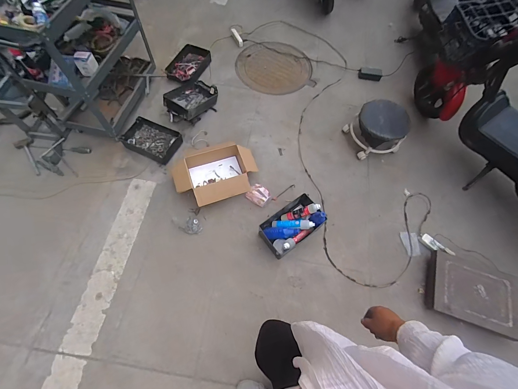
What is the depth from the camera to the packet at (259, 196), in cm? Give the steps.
Opposite edges: (251, 186), (269, 200)
Real span parallel to the image plane ~ 12.9 cm
Span in pixels = sqrt((269 - 251)**2 + (200 - 186)**2) = 23 px
Focal length ~ 260 px
Depth = focal length * real span / span in pixels = 260 * 12.9 / 23 = 145.8 cm
